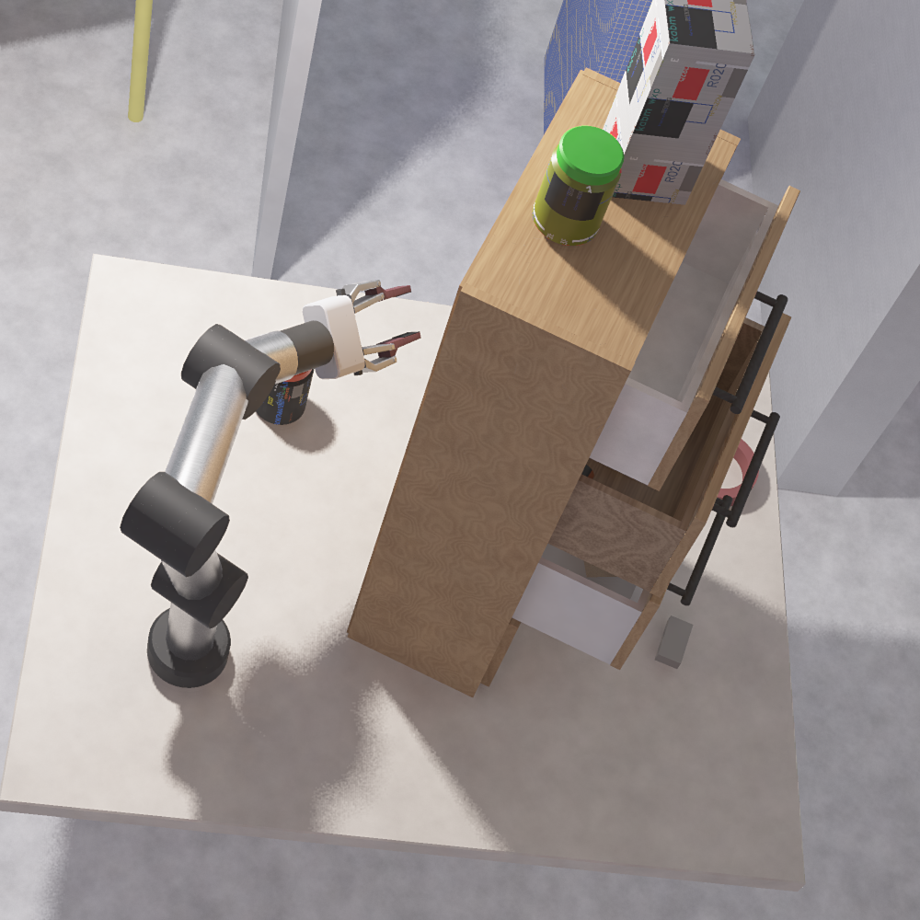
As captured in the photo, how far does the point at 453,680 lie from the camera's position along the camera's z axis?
2164 mm

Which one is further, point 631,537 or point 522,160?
point 522,160

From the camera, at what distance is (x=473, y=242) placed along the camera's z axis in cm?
342.6

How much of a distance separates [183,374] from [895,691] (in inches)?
63.48

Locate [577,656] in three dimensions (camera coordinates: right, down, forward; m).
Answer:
(0.140, 0.234, 2.233)

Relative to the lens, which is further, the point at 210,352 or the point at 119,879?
the point at 119,879

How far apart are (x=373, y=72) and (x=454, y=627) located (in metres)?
1.796

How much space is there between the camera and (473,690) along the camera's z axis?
2163 millimetres

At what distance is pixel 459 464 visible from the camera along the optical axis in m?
1.824

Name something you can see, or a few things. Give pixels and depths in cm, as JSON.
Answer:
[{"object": "box", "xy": [678, 95], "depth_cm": 160.0}, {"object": "jar", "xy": [578, 186], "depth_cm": 160.3}]

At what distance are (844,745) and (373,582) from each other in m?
1.243

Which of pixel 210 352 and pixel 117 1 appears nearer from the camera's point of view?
pixel 210 352

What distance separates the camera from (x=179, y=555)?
1743mm

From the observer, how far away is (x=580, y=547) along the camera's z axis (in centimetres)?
188.3

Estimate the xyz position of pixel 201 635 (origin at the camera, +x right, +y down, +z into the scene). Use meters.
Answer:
(-0.281, 0.191, 2.045)

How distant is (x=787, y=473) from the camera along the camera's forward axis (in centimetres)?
322.5

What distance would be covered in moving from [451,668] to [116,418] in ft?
1.701

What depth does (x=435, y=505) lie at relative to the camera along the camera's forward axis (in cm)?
189.7
